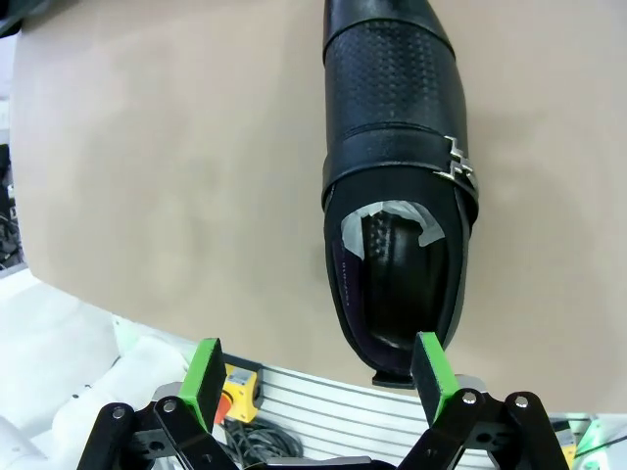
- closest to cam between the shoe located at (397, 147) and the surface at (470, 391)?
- the surface at (470, 391)
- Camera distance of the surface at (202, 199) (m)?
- around 0.30 meters
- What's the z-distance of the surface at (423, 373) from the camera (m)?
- around 0.12 meters
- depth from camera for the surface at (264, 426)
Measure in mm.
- around 535 millimeters
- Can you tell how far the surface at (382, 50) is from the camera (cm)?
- around 17 centimeters
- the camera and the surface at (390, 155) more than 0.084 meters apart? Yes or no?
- yes
